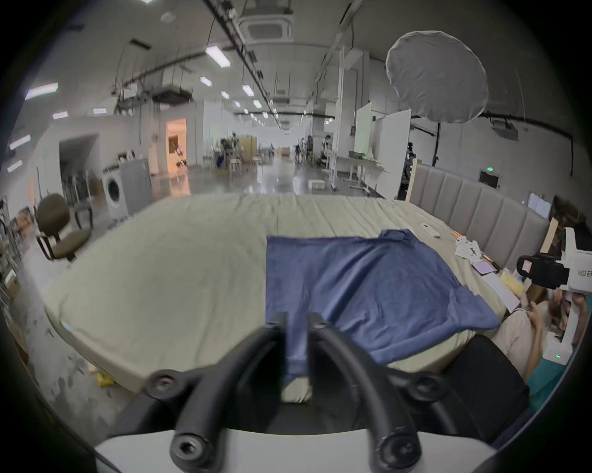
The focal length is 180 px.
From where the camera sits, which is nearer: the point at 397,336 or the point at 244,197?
the point at 397,336

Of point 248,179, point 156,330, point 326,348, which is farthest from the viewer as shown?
point 248,179

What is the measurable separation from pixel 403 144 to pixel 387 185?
2.863 ft

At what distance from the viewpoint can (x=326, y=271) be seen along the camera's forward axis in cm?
45.1

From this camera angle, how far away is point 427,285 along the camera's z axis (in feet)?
1.371

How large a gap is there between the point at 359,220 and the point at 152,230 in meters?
0.964

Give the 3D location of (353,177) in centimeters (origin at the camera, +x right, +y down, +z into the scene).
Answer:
(171.0, -177.9, 485.6)

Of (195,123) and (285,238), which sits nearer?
(285,238)

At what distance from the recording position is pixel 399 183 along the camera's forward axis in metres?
2.610

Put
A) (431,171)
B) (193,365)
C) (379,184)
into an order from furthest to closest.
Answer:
1. (379,184)
2. (431,171)
3. (193,365)

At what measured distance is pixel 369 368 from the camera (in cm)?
4.8

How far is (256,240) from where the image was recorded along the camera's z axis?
58.7cm

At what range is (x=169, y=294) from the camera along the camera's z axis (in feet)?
1.097

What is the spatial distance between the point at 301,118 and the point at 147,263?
7559 millimetres

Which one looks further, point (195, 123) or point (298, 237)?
point (195, 123)

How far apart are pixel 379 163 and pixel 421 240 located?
10.206 ft

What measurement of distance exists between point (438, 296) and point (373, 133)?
4.334m

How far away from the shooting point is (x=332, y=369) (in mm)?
60

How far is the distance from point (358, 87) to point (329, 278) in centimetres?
675.6

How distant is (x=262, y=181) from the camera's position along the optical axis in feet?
13.211

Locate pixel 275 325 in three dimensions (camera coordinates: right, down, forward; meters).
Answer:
(-0.011, 0.047, 0.085)

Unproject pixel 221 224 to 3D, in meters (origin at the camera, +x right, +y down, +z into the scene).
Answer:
(-0.307, -0.053, 0.680)

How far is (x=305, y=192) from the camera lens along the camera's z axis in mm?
3389
